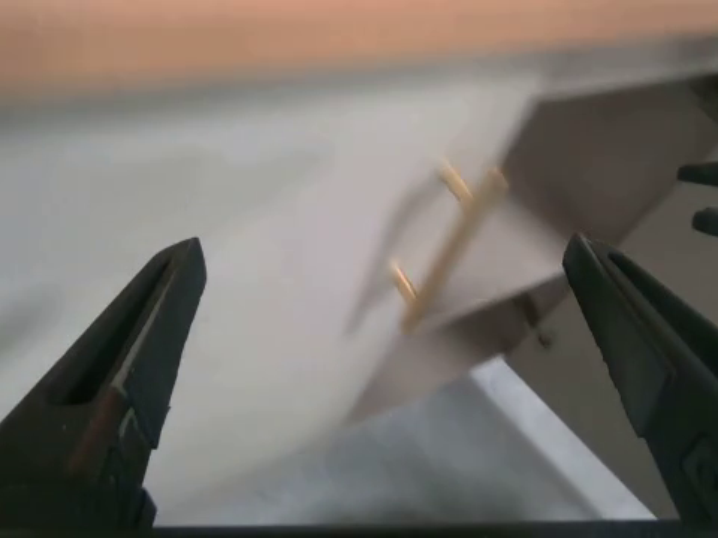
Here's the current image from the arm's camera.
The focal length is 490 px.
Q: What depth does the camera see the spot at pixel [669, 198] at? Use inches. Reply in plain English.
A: Looks like 22.2 inches.
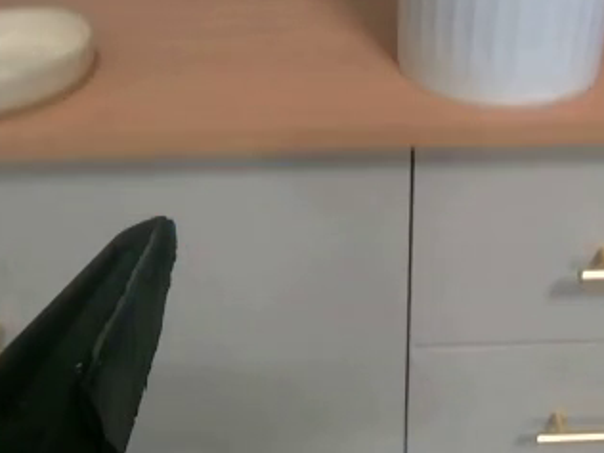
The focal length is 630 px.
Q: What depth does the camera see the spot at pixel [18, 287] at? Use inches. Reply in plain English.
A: Looks like 22.0 inches.
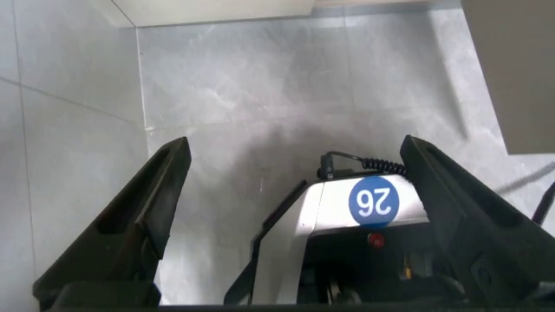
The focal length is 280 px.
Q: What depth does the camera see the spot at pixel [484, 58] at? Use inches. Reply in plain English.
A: Looks like 26.4 inches.
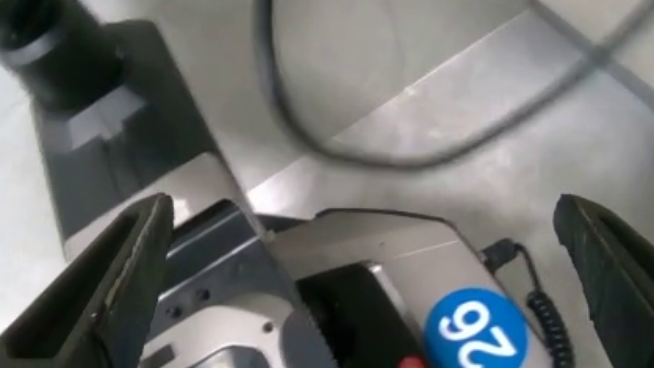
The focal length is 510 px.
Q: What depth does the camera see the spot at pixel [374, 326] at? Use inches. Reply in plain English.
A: Looks like 27.2 inches.
